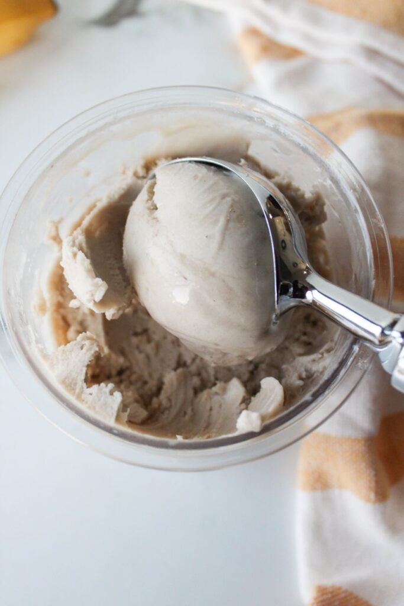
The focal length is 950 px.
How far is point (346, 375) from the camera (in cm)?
29.1
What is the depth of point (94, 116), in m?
0.314
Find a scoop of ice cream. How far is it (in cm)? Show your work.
Location: (203, 262)
Edges: (163, 166), (243, 360)
Apparent size = √((243 - 163)² + (360 - 166)²) = 210 px
Physical size ≈ 6.2 cm
Distance = focal length · physical size / apparent size = 950 · 6.2 / 210 = 28.0 cm
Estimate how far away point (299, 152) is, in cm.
31.4
